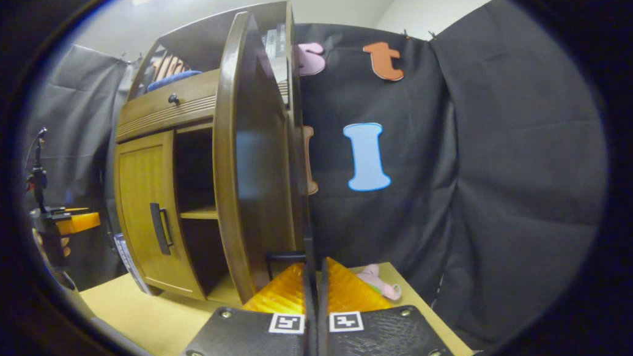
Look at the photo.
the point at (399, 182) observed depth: 790 millimetres
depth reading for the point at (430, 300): 816 millimetres
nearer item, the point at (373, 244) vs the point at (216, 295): the point at (216, 295)
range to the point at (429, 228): 794 millimetres
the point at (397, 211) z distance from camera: 794 millimetres
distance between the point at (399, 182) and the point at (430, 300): 878 millimetres
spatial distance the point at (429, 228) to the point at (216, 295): 914 millimetres
